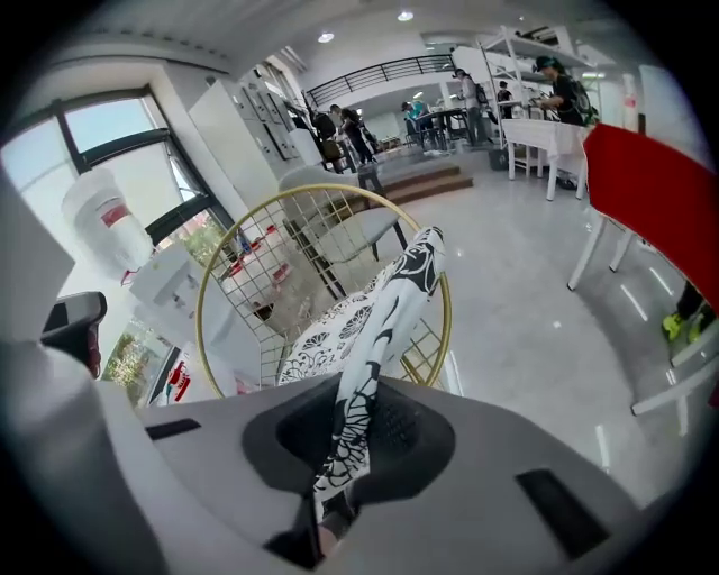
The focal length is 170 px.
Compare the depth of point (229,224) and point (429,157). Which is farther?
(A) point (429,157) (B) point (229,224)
A
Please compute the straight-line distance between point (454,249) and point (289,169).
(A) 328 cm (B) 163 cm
B
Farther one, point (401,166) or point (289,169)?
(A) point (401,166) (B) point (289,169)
A
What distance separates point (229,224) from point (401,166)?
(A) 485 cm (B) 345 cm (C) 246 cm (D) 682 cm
C
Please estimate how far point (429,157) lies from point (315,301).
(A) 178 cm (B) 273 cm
B
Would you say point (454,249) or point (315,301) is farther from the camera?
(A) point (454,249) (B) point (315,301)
B
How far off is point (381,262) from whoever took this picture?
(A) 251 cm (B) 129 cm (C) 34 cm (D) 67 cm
B
